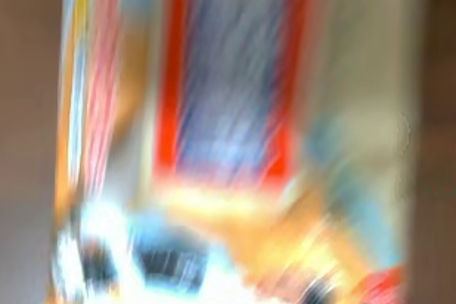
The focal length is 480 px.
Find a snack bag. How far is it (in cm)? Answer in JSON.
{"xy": [236, 130], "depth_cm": 17.9}
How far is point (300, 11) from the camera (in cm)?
17.3
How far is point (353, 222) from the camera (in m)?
0.182
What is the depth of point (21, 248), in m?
0.188
